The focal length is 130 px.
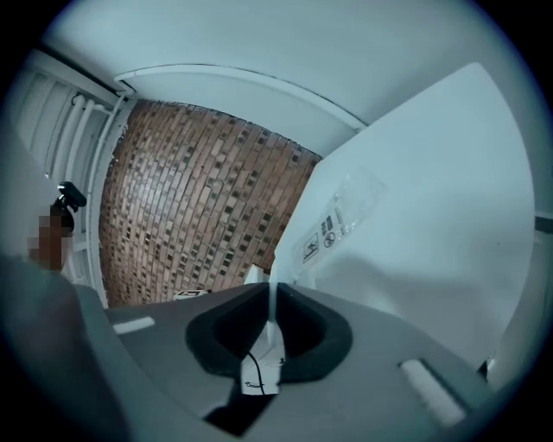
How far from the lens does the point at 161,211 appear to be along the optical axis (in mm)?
765

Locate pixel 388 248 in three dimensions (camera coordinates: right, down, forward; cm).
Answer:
(16.1, 4.2, 14.9)

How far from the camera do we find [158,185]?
0.738 meters

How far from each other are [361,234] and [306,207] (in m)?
0.392

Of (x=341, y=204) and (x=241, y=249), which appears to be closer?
(x=341, y=204)

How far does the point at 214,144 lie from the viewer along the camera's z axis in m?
0.739

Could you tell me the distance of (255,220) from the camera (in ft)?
2.720

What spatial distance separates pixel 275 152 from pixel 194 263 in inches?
37.67

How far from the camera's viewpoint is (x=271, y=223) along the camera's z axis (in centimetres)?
84.0

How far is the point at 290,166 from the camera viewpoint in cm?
79.5

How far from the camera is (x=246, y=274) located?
880 mm

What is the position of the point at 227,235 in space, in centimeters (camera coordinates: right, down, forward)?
(-31.4, 10.7, 82.9)

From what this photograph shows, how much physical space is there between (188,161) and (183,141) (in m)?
0.169

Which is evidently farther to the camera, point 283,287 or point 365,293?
point 365,293

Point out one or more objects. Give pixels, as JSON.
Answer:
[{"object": "slipper", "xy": [272, 332]}]

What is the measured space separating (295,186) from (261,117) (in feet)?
1.528

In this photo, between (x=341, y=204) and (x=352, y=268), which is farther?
(x=341, y=204)

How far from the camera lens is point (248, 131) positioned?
74.4 centimetres
